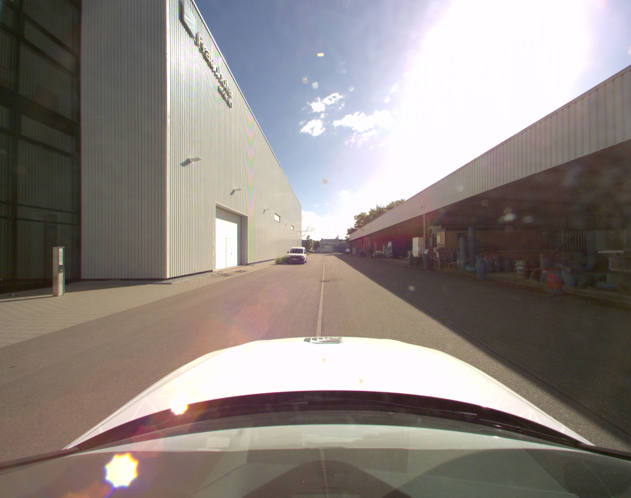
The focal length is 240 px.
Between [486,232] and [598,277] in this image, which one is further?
[486,232]

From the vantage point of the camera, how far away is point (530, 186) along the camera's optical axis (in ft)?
48.6

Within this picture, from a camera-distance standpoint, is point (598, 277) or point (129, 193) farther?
point (129, 193)

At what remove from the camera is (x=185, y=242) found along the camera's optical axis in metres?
11.8

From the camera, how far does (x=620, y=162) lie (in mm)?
10517

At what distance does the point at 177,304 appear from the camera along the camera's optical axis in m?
6.45

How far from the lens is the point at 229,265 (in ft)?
61.4

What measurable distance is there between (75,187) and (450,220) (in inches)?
1323

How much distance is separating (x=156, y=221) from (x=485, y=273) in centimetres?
1566

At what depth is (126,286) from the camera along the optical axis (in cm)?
922

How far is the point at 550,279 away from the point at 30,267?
2005 centimetres

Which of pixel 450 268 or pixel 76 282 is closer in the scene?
pixel 76 282

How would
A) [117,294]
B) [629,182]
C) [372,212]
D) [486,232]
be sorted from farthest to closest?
[372,212] → [486,232] → [629,182] → [117,294]

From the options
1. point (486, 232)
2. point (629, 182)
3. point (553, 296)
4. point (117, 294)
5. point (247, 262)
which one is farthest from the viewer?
point (247, 262)

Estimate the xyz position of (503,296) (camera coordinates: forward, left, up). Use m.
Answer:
(6.73, -5.22, -1.39)

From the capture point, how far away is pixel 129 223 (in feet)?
34.1

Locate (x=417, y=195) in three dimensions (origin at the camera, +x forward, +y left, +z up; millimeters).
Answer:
(18643, -7704, 4073)

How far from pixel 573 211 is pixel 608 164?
26.6ft

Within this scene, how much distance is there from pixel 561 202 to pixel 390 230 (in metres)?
30.3

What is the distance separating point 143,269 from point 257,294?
6143mm

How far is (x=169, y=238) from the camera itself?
10.6m

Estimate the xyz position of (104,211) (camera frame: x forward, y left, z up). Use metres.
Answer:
(10.46, 9.53, 1.56)

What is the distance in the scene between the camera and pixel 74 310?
5629 millimetres
